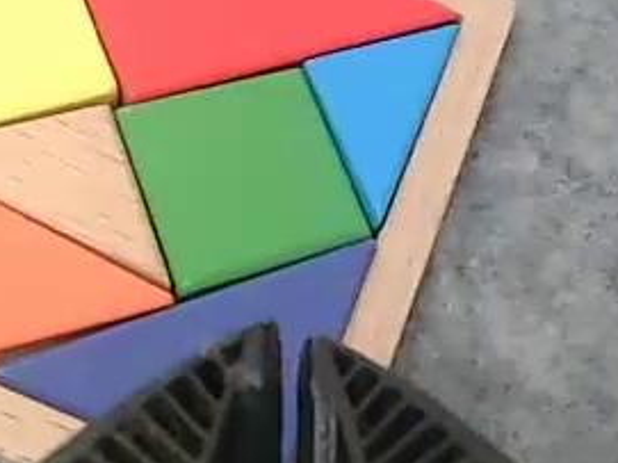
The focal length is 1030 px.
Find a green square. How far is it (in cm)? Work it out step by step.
Location: (242, 176)
Edge pixels: (148, 204), (332, 143)
Size in the image = sqrt((332 - 148)^2 + (204 - 143)^2) = 194 px
True size ≈ 3.5 cm
Depth = focal length * true size / size in the image = 1030 * 3.5 / 194 = 18.6 cm
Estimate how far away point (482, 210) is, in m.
0.19
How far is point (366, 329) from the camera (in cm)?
17.5
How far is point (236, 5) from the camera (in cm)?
19.9
